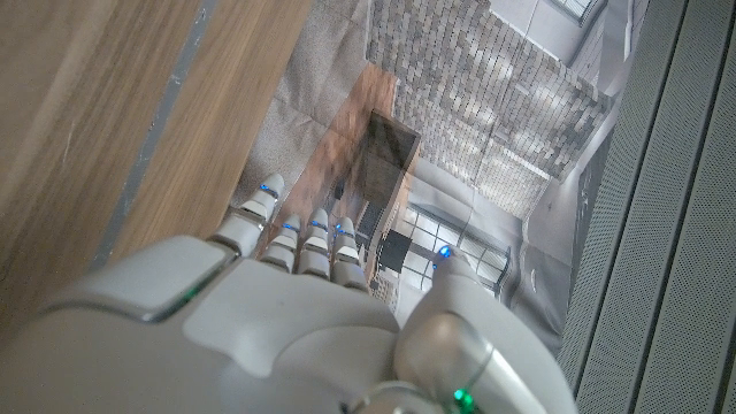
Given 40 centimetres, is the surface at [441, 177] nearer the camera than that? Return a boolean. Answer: False
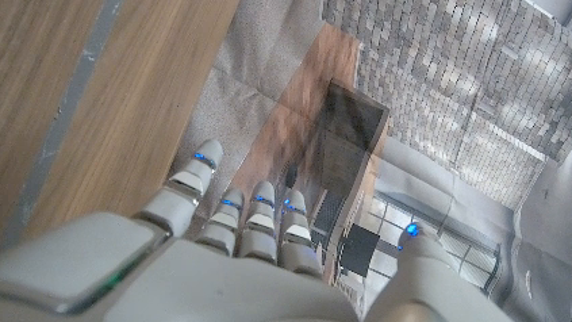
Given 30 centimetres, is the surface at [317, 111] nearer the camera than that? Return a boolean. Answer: False
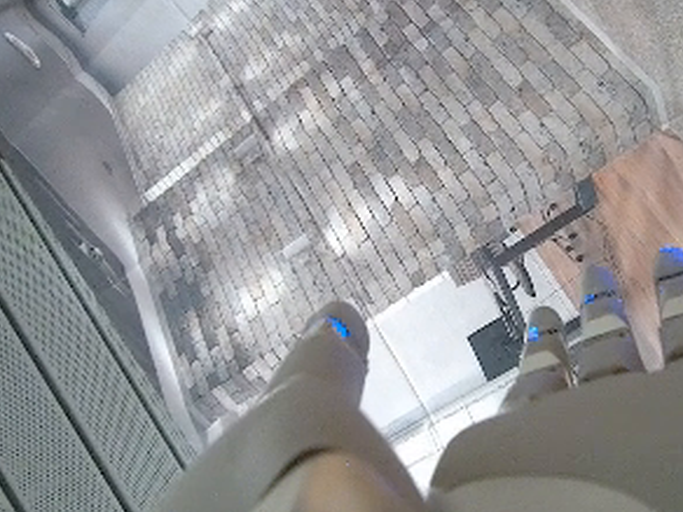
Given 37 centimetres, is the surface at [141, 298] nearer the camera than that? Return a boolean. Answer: False
